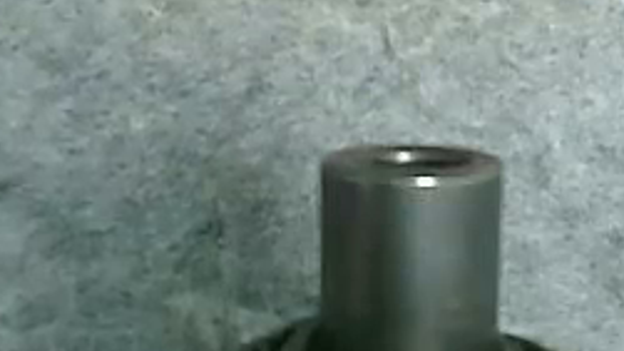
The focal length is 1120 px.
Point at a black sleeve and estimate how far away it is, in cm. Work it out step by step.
Pixel: (408, 322)
Opposite edges: (324, 330), (498, 333)
Apparent size = sqrt((498 - 324)^2 + (333 - 330)^2) = 174 px
Actual size ≈ 1.8 cm
Distance from the camera = focal length * actual size / apparent size = 1120 * 1.8 / 174 = 11.6 cm
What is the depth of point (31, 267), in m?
0.196
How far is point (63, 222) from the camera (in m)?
0.201
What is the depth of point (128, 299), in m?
0.193
